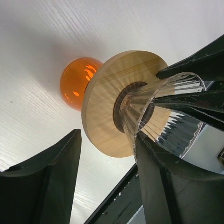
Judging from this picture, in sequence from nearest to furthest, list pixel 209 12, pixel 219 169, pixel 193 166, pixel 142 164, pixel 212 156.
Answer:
pixel 193 166 → pixel 142 164 → pixel 209 12 → pixel 212 156 → pixel 219 169

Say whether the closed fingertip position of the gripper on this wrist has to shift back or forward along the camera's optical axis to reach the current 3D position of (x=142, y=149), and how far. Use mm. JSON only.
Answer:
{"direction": "back", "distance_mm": 31}

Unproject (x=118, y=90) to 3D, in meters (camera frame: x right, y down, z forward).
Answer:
(0.006, -0.021, 0.178)

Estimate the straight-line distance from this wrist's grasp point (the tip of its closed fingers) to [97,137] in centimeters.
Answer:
3.6

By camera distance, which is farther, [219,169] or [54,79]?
[219,169]

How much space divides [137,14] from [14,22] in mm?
201

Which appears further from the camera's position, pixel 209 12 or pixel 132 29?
pixel 209 12

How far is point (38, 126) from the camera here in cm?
28.8

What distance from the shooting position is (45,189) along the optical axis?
67 mm

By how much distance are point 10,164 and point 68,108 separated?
0.423ft

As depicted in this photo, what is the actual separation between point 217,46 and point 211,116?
0.195 ft

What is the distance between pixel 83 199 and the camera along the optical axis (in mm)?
401

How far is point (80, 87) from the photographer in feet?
0.959

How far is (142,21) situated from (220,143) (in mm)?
564

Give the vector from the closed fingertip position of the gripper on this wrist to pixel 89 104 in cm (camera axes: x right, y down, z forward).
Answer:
(-1.7, -2.6, 1.6)

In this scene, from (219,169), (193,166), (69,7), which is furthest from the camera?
(219,169)

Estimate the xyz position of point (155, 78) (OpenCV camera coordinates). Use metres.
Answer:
(0.047, -0.037, 0.199)

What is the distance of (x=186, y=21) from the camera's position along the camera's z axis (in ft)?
1.288

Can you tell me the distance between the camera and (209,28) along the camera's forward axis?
442 mm

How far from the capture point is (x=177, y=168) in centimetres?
7.6

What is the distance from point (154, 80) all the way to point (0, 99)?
20.6 cm

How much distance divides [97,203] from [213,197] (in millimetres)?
437

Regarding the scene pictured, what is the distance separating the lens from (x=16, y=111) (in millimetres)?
262

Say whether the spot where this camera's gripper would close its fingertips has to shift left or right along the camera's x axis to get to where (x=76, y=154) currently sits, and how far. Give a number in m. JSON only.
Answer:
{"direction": "left", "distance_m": 0.021}

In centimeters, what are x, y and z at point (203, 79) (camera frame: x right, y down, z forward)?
(8.8, -3.2, 17.7)

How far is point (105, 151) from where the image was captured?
7.64 inches

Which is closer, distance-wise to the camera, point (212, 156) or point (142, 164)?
point (142, 164)
